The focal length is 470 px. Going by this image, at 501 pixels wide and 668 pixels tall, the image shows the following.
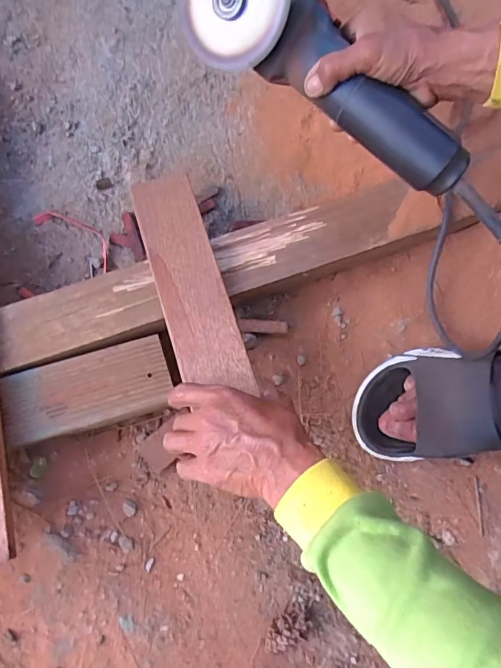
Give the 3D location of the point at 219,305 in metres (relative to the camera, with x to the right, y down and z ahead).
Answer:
(-0.031, -0.027, 0.452)

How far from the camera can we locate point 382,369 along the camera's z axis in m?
0.489

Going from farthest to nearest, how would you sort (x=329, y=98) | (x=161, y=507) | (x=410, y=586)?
(x=161, y=507)
(x=329, y=98)
(x=410, y=586)

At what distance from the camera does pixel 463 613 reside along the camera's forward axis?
0.792 ft

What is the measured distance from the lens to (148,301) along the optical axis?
0.469 m

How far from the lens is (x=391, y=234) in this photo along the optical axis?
1.635 feet

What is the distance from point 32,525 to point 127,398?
0.161 metres

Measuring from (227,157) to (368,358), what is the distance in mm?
288

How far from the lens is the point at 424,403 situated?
18.53 inches

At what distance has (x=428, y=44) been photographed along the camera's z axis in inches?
14.41

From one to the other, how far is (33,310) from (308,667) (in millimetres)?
434

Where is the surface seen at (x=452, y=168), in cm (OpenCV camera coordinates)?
(16.3, -13.3, 39.0)

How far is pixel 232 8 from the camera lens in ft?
1.292

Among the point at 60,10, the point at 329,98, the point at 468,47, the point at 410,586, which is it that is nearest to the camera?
the point at 410,586

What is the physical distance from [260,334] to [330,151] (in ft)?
0.773

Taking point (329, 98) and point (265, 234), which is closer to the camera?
point (329, 98)

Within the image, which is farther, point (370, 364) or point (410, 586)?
point (370, 364)

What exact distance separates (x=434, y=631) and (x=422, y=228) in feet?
1.239

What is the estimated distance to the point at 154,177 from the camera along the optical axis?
1.818ft

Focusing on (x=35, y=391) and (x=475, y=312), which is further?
(x=475, y=312)

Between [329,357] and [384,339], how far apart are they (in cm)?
6.3

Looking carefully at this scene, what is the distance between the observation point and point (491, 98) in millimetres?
384

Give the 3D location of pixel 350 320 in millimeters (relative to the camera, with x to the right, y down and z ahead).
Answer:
(111, -15, 530)
